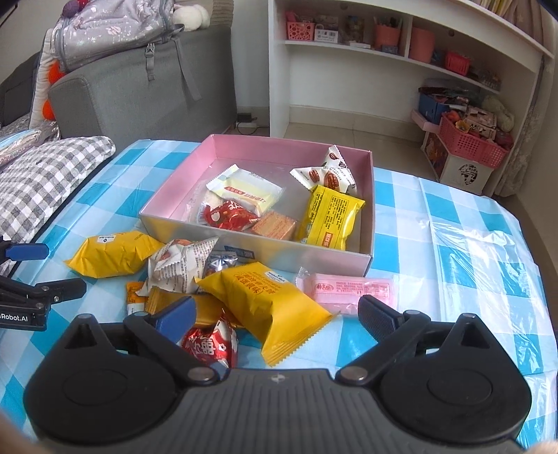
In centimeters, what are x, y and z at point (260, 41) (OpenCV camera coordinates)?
(-7.2, -87.1, 91.7)

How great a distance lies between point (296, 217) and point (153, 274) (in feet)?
0.586

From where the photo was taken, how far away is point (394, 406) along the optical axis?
0.042 metres

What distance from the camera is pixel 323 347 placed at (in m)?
0.208

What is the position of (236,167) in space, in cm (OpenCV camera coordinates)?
(-5.5, -9.6, 34.7)

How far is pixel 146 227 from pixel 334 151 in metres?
0.249

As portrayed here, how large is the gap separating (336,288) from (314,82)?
3.831 feet

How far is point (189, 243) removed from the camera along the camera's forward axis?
22.7 centimetres

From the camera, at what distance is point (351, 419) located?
0.041 m

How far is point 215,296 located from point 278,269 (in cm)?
6.9

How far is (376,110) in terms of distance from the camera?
3.660 feet

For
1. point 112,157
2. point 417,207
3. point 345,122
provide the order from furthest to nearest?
1. point 345,122
2. point 112,157
3. point 417,207

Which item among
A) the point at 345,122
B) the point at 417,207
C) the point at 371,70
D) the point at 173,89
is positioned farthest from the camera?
the point at 345,122

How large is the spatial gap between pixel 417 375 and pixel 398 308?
0.201 m

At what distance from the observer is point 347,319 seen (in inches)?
8.83

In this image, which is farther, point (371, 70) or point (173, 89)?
point (371, 70)

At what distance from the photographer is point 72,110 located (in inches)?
15.41

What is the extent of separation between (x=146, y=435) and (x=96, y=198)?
1.412ft

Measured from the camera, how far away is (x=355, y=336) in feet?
0.699

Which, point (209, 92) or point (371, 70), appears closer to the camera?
point (209, 92)

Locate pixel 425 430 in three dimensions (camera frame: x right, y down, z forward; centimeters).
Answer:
(2.9, 3.7, 3.3)

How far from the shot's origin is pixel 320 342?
21.1 cm

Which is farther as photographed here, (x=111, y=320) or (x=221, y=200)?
(x=221, y=200)
